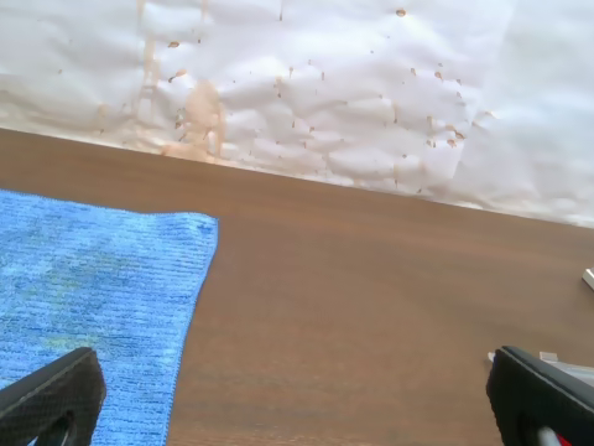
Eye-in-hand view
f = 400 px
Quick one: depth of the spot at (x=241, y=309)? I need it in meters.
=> 0.353 m or so.
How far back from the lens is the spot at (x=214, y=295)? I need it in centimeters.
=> Looks like 36.3 cm.
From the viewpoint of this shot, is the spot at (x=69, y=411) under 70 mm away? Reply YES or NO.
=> NO.
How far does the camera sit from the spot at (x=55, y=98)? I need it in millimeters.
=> About 572 mm.
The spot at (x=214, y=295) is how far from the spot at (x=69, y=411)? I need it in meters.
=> Estimated: 0.278 m.
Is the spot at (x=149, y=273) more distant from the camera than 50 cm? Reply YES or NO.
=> NO.
